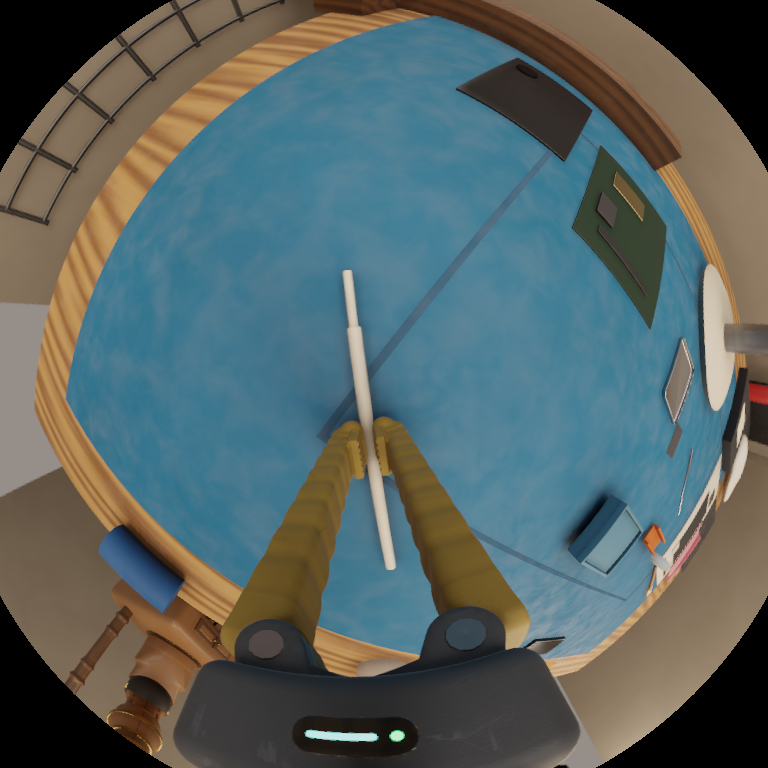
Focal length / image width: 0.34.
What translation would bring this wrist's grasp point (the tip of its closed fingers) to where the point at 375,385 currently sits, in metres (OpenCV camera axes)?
(0.005, -0.050, 0.006)

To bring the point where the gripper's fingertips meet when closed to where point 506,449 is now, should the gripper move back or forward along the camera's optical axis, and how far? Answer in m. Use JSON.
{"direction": "forward", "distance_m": 0.021}

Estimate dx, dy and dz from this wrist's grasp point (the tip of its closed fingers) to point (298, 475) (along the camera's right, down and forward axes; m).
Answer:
(-0.072, 0.038, 0.013)

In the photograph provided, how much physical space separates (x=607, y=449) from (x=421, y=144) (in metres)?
0.440

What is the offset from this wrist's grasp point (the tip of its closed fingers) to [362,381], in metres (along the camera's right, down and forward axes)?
(-0.005, -0.054, -0.009)

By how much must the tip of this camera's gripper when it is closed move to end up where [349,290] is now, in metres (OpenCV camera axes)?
(-0.016, -0.130, -0.018)

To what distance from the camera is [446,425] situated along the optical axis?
0.791ft

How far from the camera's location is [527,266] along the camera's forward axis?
0.226m

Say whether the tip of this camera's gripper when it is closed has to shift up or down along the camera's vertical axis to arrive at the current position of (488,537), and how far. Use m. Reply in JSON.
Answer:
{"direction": "down", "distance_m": 0.131}

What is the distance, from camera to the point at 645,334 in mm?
243

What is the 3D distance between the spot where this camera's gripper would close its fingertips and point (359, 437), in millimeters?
29

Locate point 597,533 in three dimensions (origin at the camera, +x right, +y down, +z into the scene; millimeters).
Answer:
(284, 199, 230)

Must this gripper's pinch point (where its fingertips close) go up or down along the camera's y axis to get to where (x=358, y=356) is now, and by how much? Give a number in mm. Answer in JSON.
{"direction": "up", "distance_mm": 74}

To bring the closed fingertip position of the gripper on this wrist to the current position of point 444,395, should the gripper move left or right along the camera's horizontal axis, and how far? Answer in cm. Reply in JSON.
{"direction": "right", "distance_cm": 6.8}

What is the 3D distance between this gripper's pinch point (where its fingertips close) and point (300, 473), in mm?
79

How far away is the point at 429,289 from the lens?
0.738 feet

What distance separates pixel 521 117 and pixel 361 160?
9.93 inches

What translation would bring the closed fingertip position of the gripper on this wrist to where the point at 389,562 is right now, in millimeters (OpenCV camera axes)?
(18, 144, 17)

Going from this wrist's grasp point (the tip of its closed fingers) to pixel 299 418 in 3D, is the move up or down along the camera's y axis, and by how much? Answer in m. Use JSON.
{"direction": "up", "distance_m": 0.020}

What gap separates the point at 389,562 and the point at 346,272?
295 millimetres
